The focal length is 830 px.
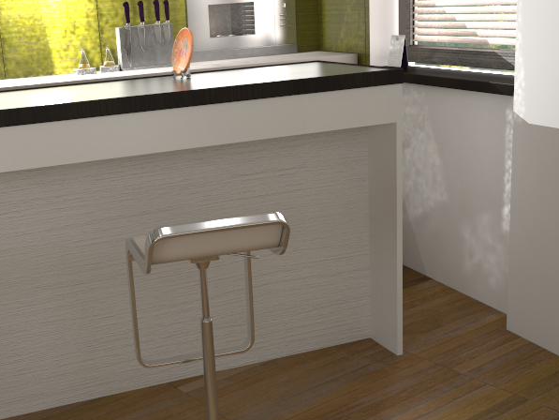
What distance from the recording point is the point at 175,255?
2.25 metres

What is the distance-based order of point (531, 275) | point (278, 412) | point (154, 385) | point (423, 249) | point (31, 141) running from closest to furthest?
point (31, 141), point (278, 412), point (154, 385), point (531, 275), point (423, 249)

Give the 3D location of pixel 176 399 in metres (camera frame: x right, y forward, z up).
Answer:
(-0.38, 3.05, -0.70)

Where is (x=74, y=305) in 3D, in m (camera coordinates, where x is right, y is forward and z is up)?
(-0.74, 2.96, -0.35)

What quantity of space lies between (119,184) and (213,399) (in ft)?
2.82

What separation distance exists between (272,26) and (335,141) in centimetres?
171

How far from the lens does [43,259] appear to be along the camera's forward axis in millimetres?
2877

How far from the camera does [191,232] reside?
217cm

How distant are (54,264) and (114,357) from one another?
0.44m

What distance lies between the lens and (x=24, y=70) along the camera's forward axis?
4.25 metres

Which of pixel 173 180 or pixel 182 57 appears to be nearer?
pixel 173 180

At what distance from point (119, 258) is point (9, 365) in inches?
21.5

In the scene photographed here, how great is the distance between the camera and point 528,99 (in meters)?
3.29

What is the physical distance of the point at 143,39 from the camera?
434 cm

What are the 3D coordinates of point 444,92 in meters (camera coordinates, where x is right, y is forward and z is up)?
(0.76, 3.94, 0.54)

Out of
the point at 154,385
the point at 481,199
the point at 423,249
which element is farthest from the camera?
the point at 423,249

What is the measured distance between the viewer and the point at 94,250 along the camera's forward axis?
2.95 meters

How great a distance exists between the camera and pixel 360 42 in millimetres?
4540

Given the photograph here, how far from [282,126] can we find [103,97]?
2.09 ft

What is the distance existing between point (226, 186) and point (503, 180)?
4.18 ft

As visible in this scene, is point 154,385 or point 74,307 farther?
point 154,385

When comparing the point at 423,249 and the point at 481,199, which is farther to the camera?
the point at 423,249

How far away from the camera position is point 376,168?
3.31m
